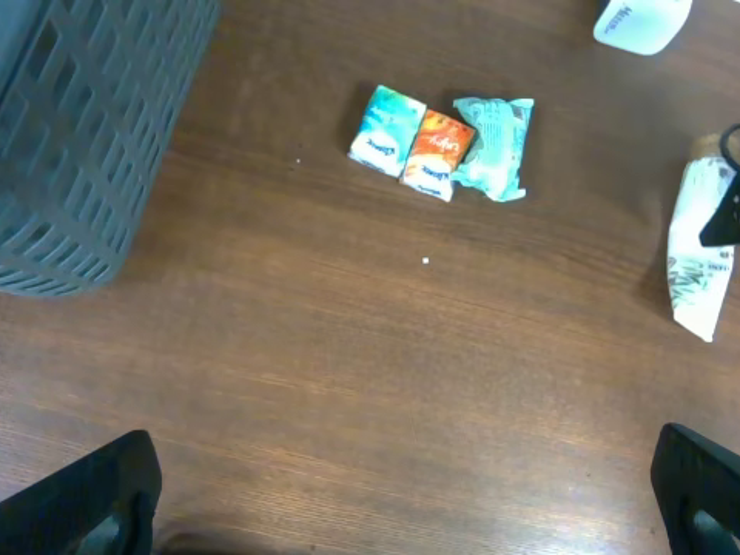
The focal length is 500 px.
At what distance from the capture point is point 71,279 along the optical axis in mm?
368

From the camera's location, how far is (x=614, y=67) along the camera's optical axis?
0.555 metres

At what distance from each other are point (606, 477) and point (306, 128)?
0.433 m

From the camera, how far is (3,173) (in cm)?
24.0

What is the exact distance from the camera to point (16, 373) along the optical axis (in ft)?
1.340

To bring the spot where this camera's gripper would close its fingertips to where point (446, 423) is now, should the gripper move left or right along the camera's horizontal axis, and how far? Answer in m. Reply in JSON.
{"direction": "right", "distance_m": 0.061}

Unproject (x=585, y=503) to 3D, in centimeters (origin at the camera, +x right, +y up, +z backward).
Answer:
(19.5, -20.5, -43.7)

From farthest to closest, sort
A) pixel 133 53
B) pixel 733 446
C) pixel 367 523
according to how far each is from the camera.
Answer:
1. pixel 733 446
2. pixel 367 523
3. pixel 133 53

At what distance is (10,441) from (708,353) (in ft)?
2.058

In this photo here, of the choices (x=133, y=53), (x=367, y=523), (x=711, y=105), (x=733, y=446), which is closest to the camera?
(x=133, y=53)

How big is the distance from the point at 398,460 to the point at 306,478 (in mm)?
78

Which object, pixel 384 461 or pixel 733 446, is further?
pixel 733 446

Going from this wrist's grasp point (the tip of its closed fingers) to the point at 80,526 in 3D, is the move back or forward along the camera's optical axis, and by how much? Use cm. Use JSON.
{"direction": "back", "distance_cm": 1.8}

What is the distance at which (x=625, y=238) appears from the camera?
1.655ft

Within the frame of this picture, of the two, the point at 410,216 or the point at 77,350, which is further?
the point at 410,216

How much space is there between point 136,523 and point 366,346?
358 mm

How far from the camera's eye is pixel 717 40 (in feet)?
1.920

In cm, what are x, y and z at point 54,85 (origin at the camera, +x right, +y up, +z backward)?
(-15.3, 9.4, -25.6)

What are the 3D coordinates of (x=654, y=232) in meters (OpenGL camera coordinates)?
(0.305, 0.049, -0.511)

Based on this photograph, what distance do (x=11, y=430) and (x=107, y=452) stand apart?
39.8 centimetres

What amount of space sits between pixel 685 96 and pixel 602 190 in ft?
0.591

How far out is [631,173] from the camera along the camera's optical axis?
52.5cm

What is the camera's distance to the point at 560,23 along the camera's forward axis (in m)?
0.558

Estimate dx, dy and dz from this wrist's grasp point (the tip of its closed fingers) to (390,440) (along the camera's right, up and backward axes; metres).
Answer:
(0.012, -0.106, -0.335)

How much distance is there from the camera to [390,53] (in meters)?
0.519

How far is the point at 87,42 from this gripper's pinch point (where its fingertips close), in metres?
0.282

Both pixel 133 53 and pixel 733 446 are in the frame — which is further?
pixel 733 446
